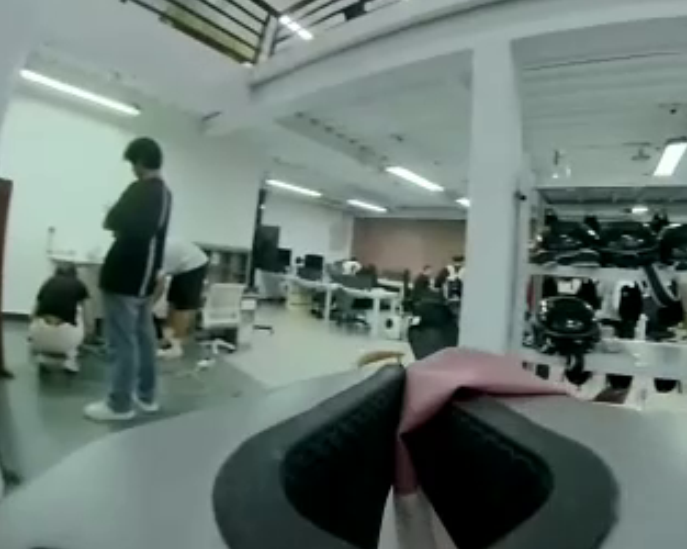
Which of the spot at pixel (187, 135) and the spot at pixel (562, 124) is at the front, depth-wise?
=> The spot at pixel (562, 124).
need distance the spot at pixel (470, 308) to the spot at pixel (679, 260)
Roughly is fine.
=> 1.0 m.
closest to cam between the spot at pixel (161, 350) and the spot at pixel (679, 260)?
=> The spot at pixel (679, 260).
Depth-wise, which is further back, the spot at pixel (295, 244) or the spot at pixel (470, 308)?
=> The spot at pixel (295, 244).
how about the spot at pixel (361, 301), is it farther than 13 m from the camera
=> No.
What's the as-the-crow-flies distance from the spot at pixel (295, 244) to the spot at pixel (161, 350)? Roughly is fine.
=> 3.4 m.
